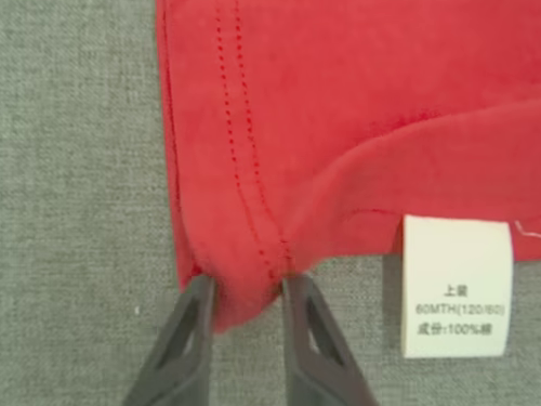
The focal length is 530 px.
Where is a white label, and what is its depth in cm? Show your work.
Pixel: (457, 251)
Edges: (457, 220), (457, 356)
Size in the image = 356 - 220 = 136 px
True size: about 3.1 cm
Depth = focal length * true size / size in the image = 530 * 3.1 / 136 = 12.1 cm
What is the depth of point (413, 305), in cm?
11.6
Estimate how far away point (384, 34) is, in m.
0.130
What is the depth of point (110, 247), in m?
0.119
